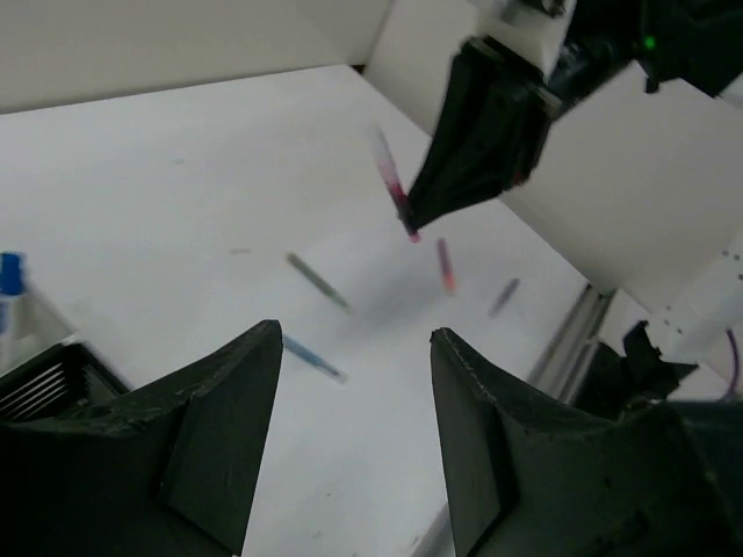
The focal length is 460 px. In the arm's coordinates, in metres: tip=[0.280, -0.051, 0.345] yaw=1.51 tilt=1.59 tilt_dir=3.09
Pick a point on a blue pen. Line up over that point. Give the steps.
Blue pen: at (303, 353)
Going straight down, the gripper lands at: (205, 536)
Error right in the image ≈ 0.064 m
Error up in the image ≈ 0.196 m
Image right, in the arm's axes = (cos(yaw), sin(yaw)) = (cos(1.51), sin(1.51)) = (0.061, 0.998)
Image up, in the arm's axes = (-sin(yaw), cos(yaw)) = (-0.998, 0.061)
Move = error right × image right + error up × image up = 0.064 × (0.061, 0.998) + 0.196 × (-0.998, 0.061) = (-0.192, 0.076) m
Target = tip + move = (0.280, -0.051) + (-0.192, 0.076) = (0.088, 0.025) m
Distance to move = √((-0.192)² + 0.076²) = 0.206 m
Lined up already (within 0.02 m)? 0.206 ≥ 0.02, so no
